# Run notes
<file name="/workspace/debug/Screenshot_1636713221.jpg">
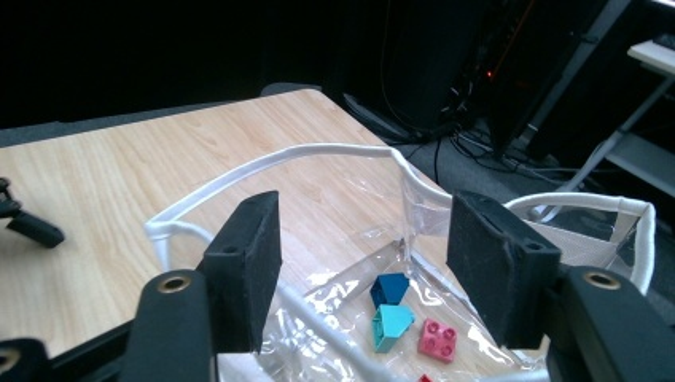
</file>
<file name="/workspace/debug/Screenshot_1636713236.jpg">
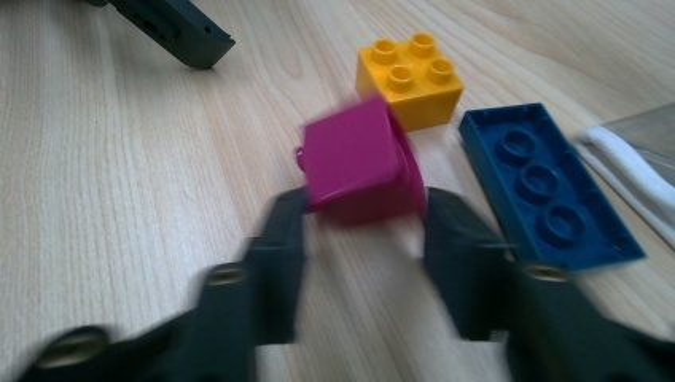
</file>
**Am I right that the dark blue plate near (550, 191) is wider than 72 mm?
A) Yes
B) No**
B

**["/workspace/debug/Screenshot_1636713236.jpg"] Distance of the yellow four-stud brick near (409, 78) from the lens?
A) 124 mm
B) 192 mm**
A

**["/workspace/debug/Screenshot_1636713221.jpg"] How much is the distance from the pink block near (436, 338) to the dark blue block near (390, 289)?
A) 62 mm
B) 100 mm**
A

